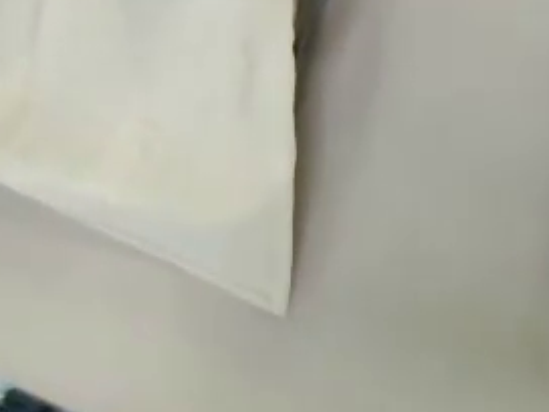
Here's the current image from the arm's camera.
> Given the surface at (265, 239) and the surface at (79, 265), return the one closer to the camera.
the surface at (265, 239)
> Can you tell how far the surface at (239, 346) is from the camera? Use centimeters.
roughly 41.2cm
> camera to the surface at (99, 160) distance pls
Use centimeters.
roughly 41.4cm
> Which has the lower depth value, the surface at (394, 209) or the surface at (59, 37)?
the surface at (394, 209)
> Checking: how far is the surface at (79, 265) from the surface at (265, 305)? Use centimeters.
roughly 12.9cm
